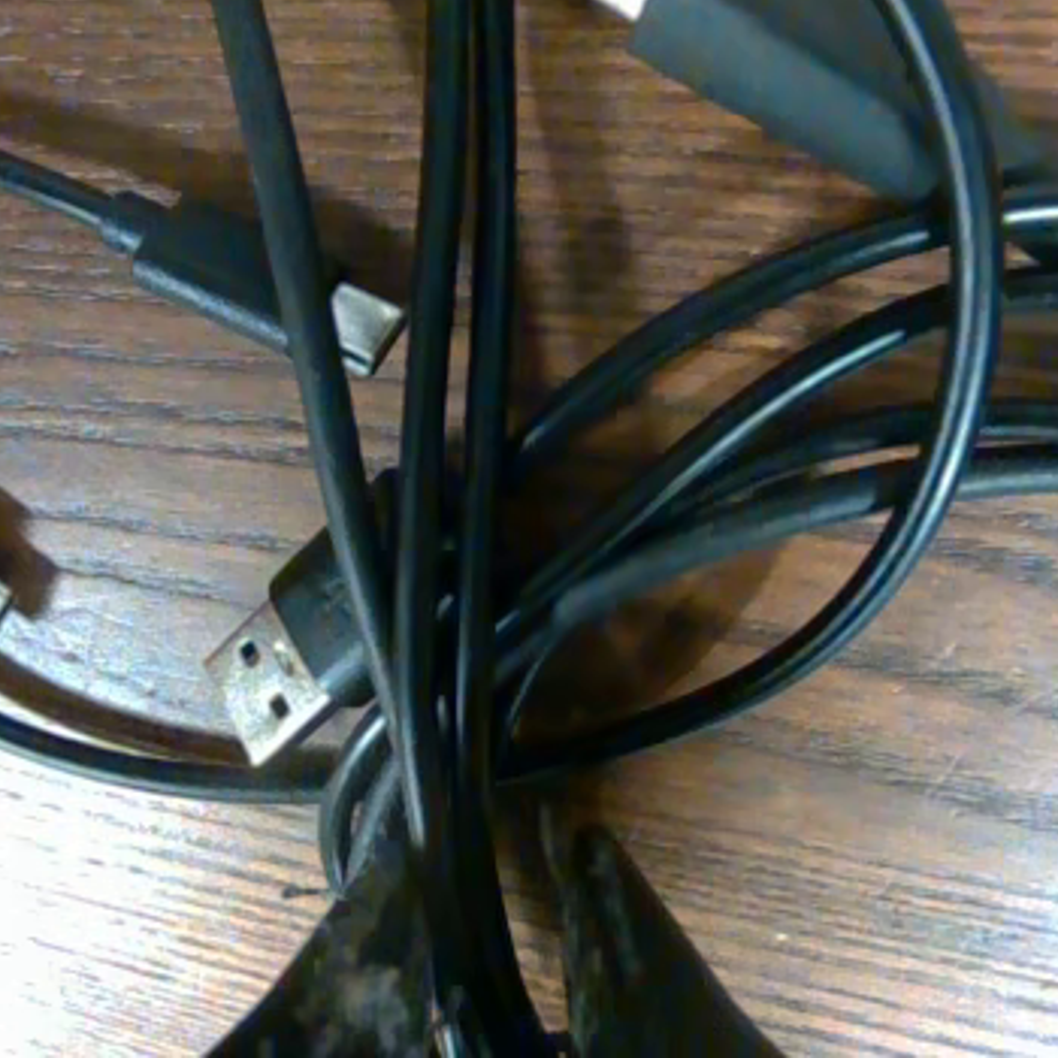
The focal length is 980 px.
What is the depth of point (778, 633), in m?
0.090
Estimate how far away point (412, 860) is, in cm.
8.2
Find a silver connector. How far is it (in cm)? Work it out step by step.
Position in the image: (273, 696)
Edge pixels: (230, 635), (298, 742)
Size in pixels = √((298 - 230)² + (742 - 635)²) = 127 px
Actual size ≈ 1.3 cm
Depth = focal length · actual size / size in pixels = 980 · 1.3 / 127 = 10.0 cm
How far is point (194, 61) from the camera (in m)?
0.092
